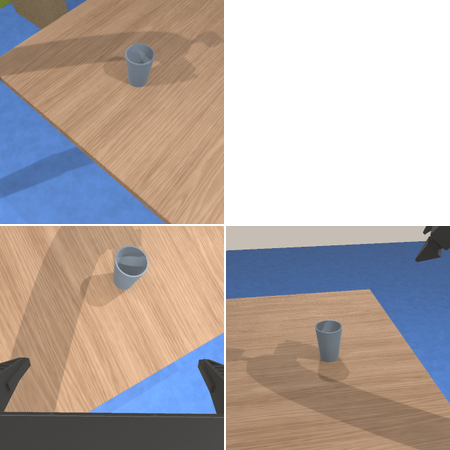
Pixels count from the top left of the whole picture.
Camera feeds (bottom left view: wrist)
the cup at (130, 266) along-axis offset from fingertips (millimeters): 371
